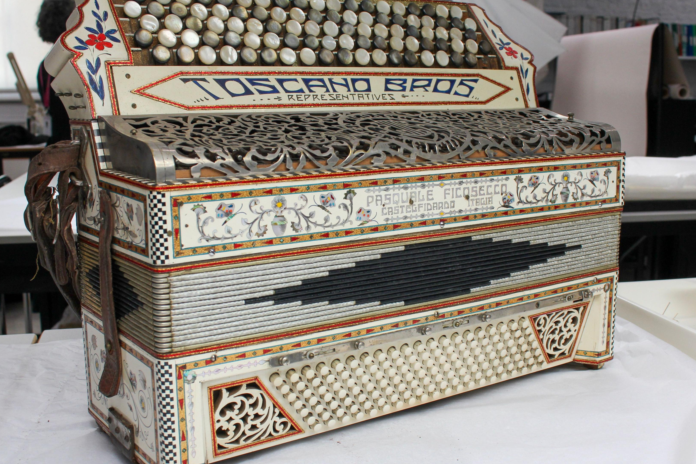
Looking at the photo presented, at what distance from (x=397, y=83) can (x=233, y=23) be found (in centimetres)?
44

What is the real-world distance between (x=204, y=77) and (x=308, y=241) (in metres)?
0.46

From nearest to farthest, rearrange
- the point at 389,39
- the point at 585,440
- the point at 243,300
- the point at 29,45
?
the point at 243,300 < the point at 585,440 < the point at 389,39 < the point at 29,45

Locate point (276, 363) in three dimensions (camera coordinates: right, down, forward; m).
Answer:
(-0.14, 0.26, 1.25)

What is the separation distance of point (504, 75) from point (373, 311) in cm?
84

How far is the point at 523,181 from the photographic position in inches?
60.2

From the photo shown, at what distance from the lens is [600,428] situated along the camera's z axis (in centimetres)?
145

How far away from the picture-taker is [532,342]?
5.48 ft

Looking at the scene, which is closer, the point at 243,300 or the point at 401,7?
the point at 243,300

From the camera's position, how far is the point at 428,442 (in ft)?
4.56

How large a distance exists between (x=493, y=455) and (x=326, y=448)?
0.35 meters

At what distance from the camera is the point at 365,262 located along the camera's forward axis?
4.34 ft

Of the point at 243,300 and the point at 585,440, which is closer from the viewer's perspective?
the point at 243,300

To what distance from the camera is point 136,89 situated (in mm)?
1303

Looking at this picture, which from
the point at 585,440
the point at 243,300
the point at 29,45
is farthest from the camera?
the point at 29,45

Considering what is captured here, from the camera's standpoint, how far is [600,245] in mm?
1724

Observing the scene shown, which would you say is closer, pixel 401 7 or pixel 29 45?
pixel 401 7

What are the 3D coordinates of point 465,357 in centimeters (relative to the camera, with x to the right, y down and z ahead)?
(28, 30, 155)

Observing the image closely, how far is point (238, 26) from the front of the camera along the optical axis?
1478 mm

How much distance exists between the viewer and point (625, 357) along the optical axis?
1830 millimetres

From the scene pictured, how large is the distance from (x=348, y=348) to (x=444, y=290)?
269 mm

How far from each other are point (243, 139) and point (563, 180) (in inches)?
32.7

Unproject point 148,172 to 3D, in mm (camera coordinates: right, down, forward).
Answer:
(-343, -102, 1084)
